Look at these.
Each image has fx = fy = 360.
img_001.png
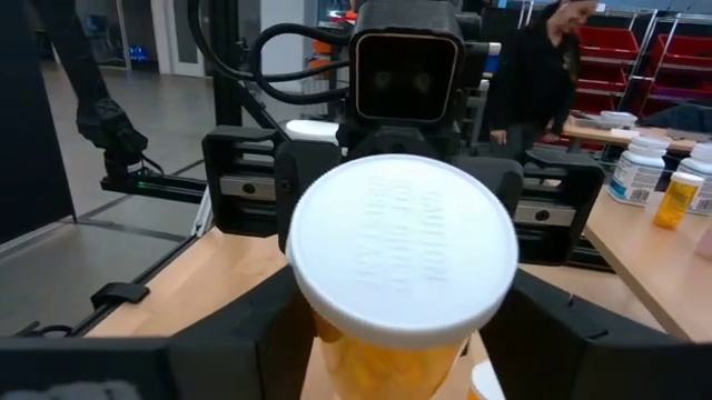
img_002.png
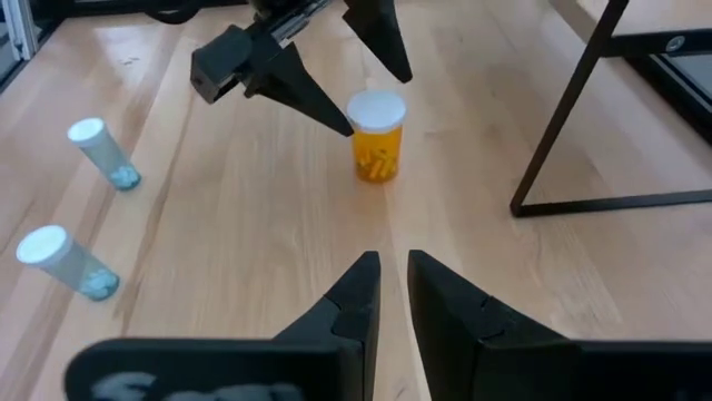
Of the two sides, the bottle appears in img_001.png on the right.
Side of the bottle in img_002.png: left.
